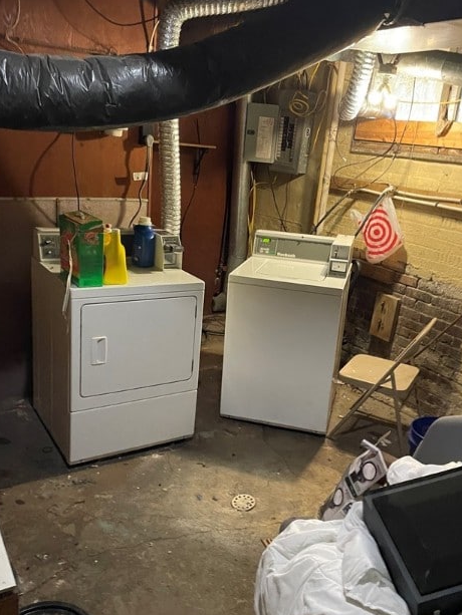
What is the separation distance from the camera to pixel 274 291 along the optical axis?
290cm

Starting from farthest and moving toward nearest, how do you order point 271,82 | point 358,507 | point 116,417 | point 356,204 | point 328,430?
point 356,204, point 328,430, point 116,417, point 271,82, point 358,507

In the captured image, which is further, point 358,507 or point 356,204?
point 356,204

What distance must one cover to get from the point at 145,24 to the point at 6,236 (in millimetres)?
1545

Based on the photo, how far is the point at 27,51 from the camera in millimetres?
2893

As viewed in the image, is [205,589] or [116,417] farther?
[116,417]

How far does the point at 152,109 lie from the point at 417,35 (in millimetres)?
1122

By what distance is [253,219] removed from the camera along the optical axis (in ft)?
15.2

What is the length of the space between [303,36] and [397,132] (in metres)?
2.00

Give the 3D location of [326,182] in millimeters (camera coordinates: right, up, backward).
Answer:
(751, 981, -4097)

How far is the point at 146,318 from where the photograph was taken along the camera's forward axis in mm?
2593

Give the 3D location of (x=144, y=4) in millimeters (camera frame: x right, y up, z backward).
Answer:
(-525, 1838, -3232)

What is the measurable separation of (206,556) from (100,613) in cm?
47

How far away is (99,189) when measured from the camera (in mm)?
3310

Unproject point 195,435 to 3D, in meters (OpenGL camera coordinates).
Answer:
(-0.21, -0.74, -3.02)

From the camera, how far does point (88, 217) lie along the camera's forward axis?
2511mm

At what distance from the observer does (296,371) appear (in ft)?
9.77

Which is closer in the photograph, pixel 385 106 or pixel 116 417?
pixel 116 417

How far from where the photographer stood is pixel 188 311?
2.71 m

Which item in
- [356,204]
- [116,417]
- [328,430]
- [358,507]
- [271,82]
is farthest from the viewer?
[356,204]

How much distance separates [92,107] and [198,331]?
131 cm

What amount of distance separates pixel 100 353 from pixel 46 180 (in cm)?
123

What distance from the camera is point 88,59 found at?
5.91ft
